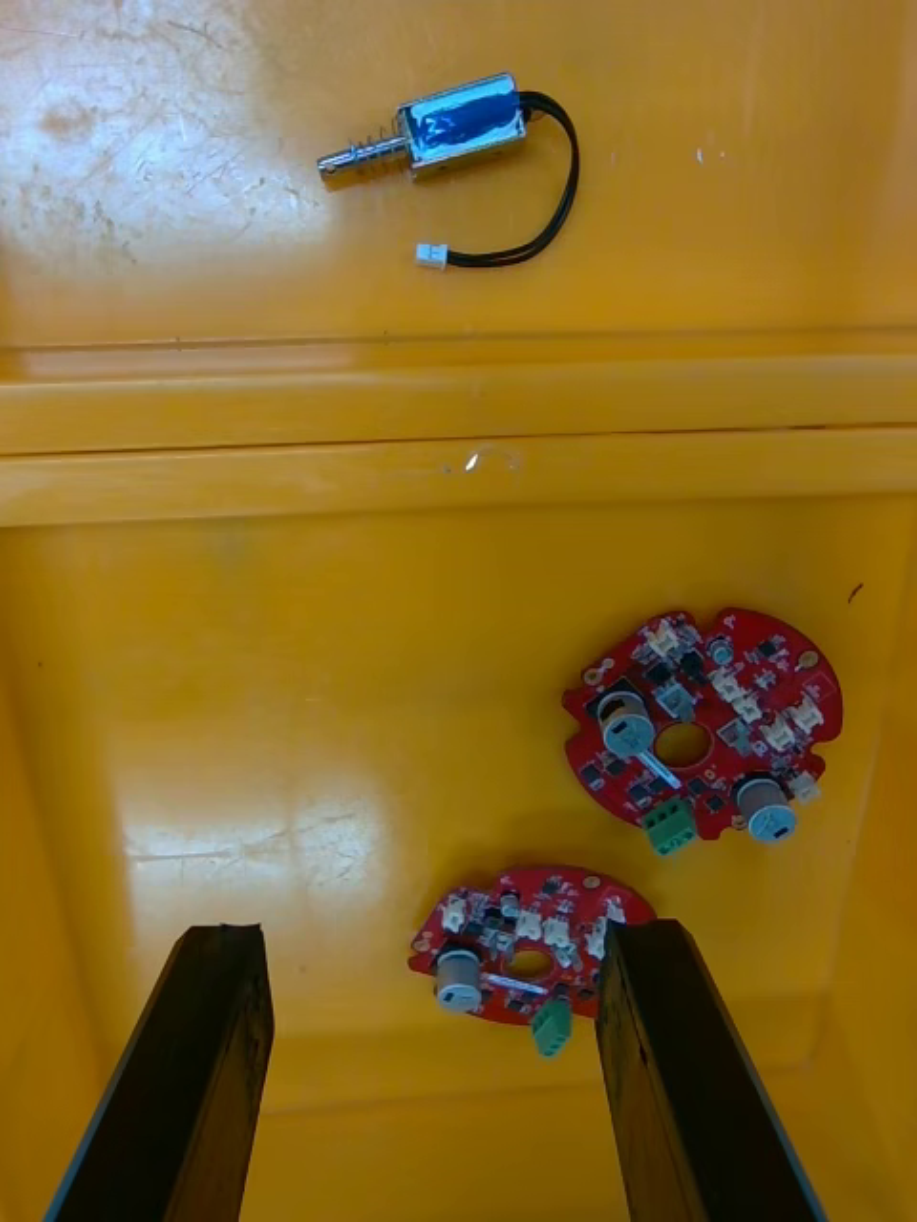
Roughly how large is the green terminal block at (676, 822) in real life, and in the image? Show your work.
True size ≈ 1.7 cm
Opposite edges: (650, 837), (692, 814)
Size in pixels = √((692 − 650)² + (837 − 814)²) = 48 px
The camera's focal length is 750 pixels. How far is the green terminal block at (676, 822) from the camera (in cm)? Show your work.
Depth = focal length × true size ÷ size in pixels = 750 × 1.7 ÷ 48 = 26.6 cm
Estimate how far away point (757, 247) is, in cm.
21.3
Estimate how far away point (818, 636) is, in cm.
25.5
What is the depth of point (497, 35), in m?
0.192
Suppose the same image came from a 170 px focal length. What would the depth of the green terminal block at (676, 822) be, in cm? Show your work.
Depth = focal length × true size ÷ size in pixels = 170 × 1.7 ÷ 48 = 6.0 cm
